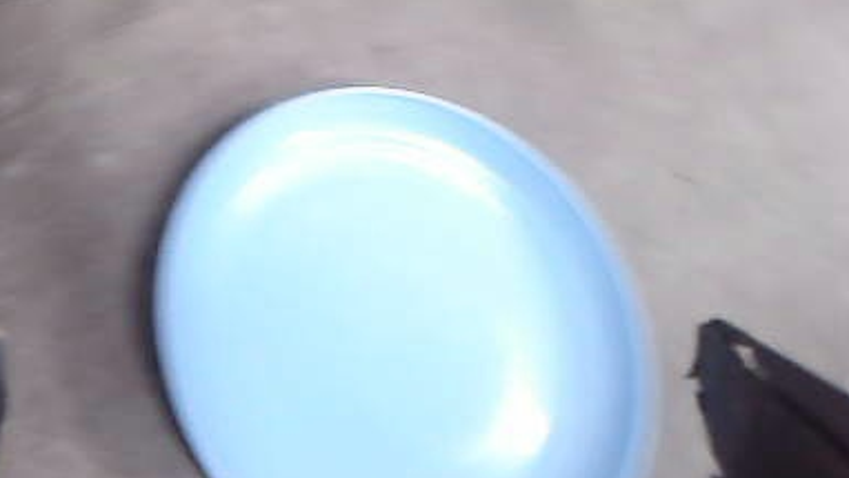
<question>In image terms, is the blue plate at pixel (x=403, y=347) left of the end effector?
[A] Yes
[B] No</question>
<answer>B</answer>
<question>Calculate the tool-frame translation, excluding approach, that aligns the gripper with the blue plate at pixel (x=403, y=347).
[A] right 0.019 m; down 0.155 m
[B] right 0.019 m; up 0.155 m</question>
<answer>A</answer>
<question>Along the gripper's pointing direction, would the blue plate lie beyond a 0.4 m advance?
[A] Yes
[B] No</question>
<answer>B</answer>
